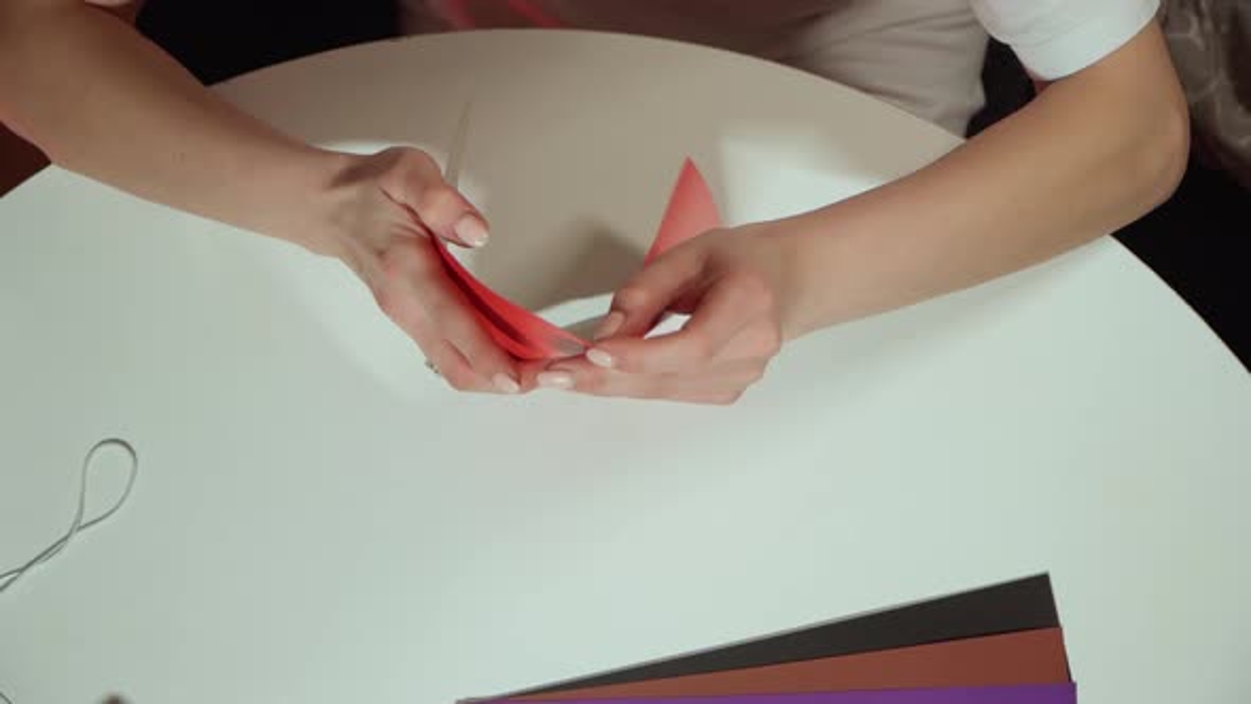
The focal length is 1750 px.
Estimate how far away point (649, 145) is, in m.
0.946
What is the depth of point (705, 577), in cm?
86.7
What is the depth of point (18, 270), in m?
0.930
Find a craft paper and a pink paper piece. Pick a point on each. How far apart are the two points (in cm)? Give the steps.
Craft paper: at (859, 635), depth ≈ 85.7 cm
Pink paper piece: at (550, 336), depth ≈ 83.4 cm
Gap across the image ≈ 21.0 cm
Depth gap = 85.7 - 83.4 = 2.3 cm
Total distance = √(gap across the image² + depth gap²) = √(21.0² + 2.3²) = 21.1 cm
